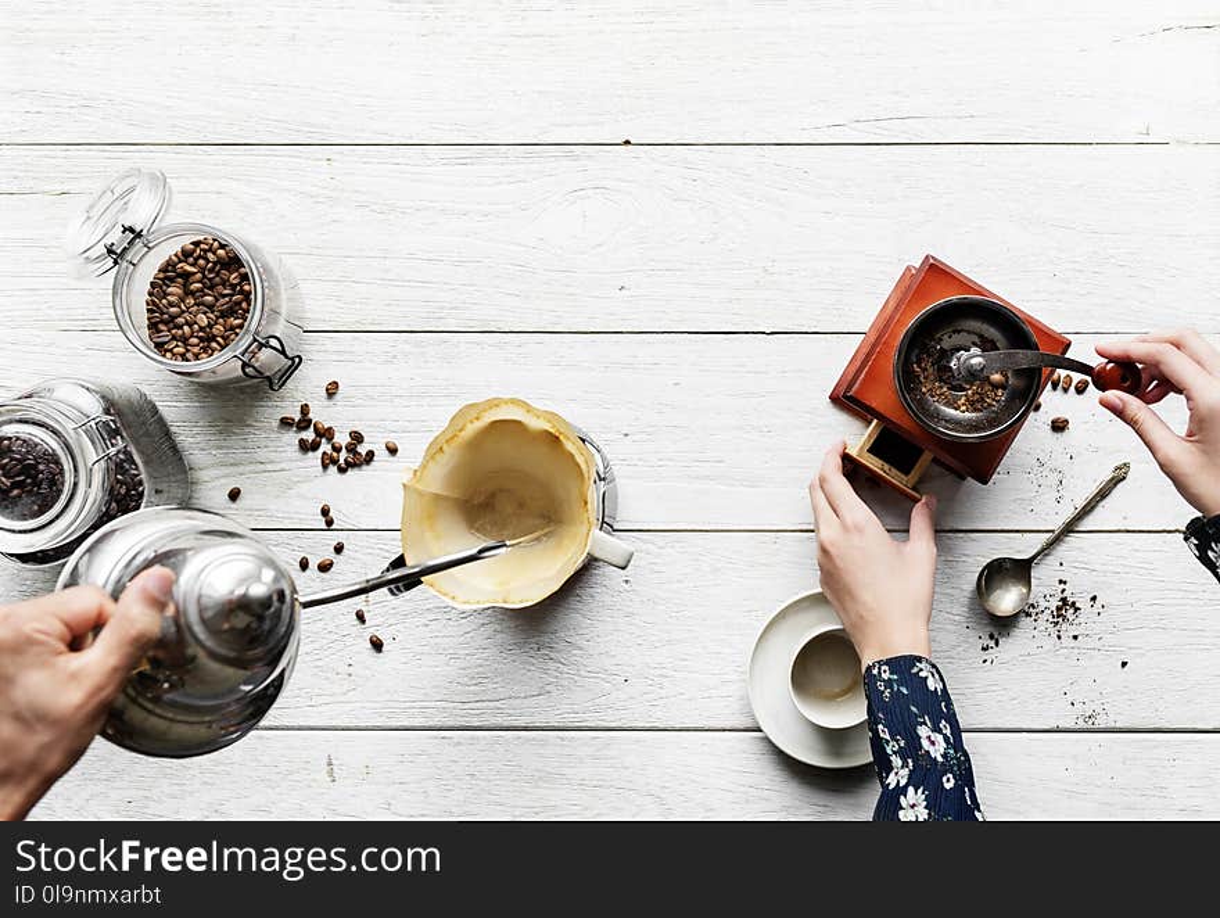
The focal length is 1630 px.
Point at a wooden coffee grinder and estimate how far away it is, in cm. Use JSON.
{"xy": [903, 400], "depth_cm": 109.9}
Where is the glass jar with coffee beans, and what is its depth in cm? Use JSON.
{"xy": [187, 286], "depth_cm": 115.0}
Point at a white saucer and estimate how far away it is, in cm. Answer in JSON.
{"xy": [781, 698], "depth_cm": 116.6}
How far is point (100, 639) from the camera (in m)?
0.852
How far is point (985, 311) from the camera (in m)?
1.110
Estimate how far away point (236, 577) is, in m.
0.857
